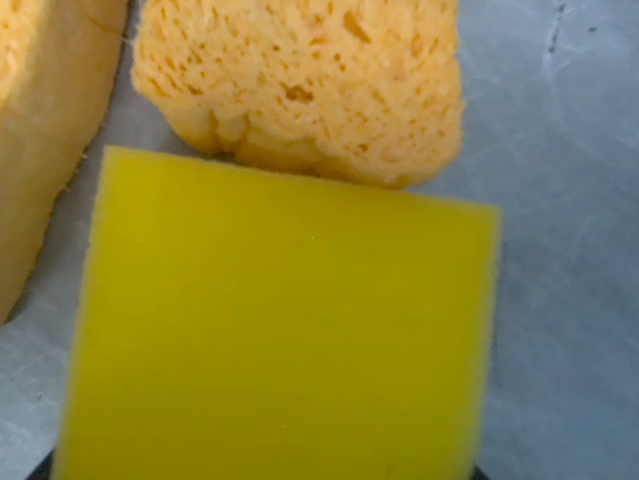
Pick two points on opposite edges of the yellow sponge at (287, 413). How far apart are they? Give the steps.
Actual size ≈ 6.8 cm
Opposite edges: (68, 381), (478, 442)
Size in the image = sqrt((478 - 68)^2 + (442 - 381)^2) = 415 px
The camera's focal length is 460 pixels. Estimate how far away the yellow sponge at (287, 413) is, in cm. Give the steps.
Depth = focal length * actual size / size in the image = 460 * 6.8 / 415 = 7.5 cm
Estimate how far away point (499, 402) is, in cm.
10.4
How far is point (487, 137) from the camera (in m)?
0.110
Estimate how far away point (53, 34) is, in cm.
7.9
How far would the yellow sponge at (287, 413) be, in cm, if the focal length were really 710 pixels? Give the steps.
Depth = focal length * actual size / size in the image = 710 * 6.8 / 415 = 11.6 cm
